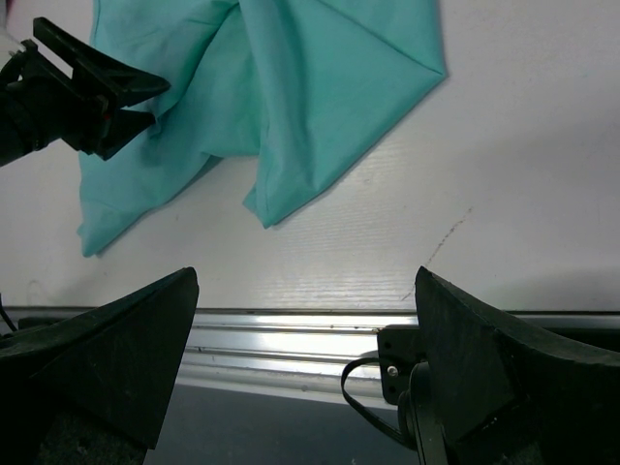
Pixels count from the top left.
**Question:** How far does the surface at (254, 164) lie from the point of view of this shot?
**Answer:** 403 millimetres

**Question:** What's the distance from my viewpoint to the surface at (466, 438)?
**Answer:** 97 millimetres

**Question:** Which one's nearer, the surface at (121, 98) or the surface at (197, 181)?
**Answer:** the surface at (121, 98)

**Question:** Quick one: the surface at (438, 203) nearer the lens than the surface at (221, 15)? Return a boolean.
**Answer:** true

